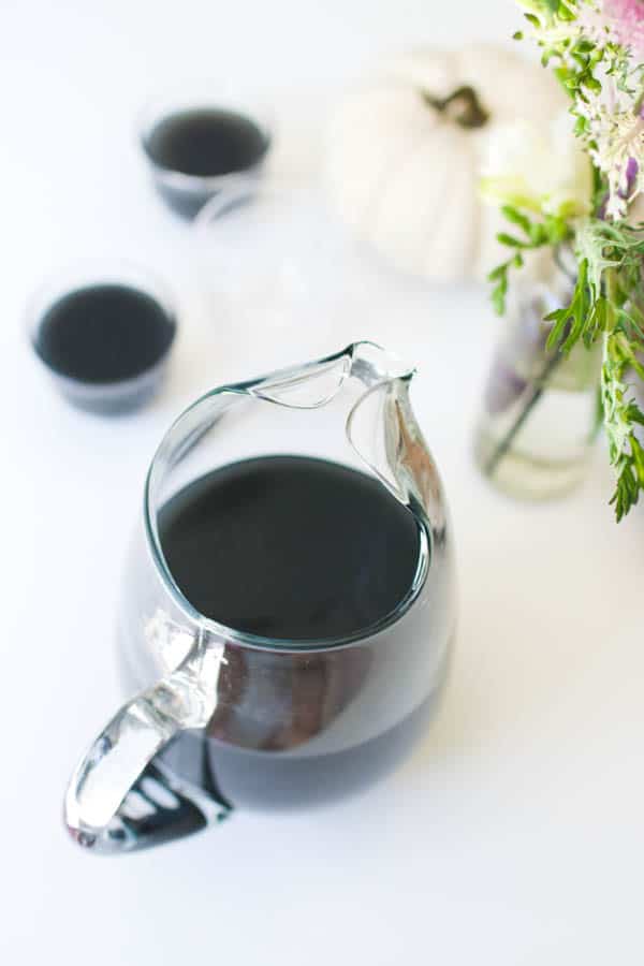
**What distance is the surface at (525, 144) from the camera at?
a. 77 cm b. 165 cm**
a

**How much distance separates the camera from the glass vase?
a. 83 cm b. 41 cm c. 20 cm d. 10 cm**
a

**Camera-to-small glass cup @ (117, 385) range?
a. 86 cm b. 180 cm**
a

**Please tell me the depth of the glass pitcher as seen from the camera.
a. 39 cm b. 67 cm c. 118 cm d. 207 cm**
b

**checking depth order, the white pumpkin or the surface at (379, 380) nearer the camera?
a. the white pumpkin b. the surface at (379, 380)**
b

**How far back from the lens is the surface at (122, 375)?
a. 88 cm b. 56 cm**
a

